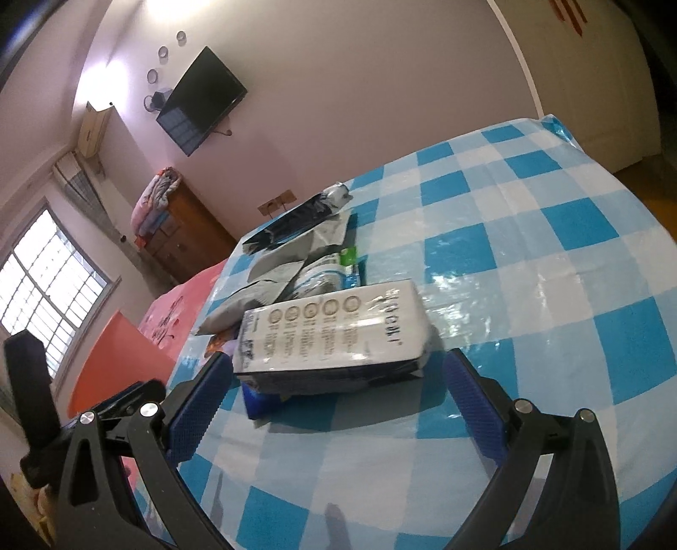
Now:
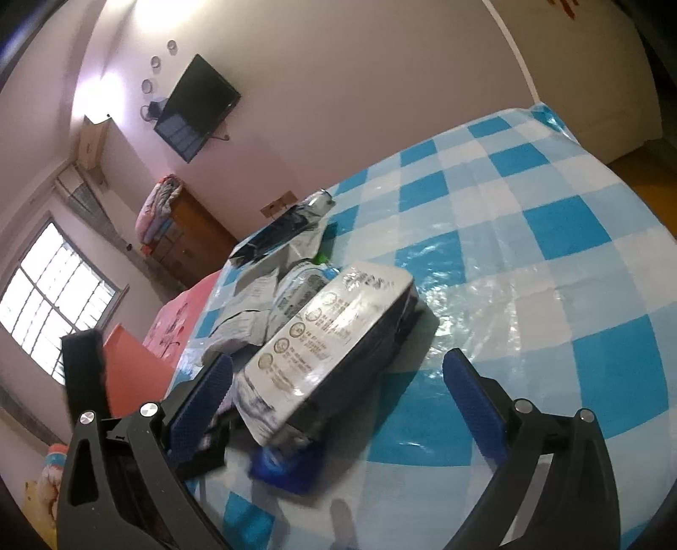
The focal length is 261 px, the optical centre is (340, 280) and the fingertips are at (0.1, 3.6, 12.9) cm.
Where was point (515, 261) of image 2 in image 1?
[538, 250]
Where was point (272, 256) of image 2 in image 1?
[293, 242]
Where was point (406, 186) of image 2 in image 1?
[427, 183]
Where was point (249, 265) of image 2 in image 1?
[265, 252]
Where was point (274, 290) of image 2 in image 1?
[298, 275]
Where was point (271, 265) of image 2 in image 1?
[292, 251]
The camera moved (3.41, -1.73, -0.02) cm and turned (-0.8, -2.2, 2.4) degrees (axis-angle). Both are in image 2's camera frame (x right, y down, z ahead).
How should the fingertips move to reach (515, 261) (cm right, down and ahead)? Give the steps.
Same point in image 1: (538, 250)
Lens distortion: too large to triangulate
Depth: about 14.3 cm
Right of the camera: about 11.4 cm
Down from the camera: about -1.2 cm
From the fingertips = (right, down, depth) - fingertips = (11.4, -1.2, 14.3) - (0.1, 3.6, 12.9) = (11.3, -4.8, 1.4) cm
Would the fingertips close on that exact spot? no
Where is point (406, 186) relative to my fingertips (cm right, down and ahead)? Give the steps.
Same point in image 1: (427, 183)
Lens distortion: too large to triangulate
Depth: about 28.4 cm
Right of the camera: about 7.7 cm
Down from the camera: about -11.0 cm
From the fingertips = (right, down, depth) - fingertips = (7.7, -11.0, 28.4) - (0.1, 3.6, 12.9) = (7.6, -14.6, 15.5) cm
Would the fingertips close on that exact spot? no
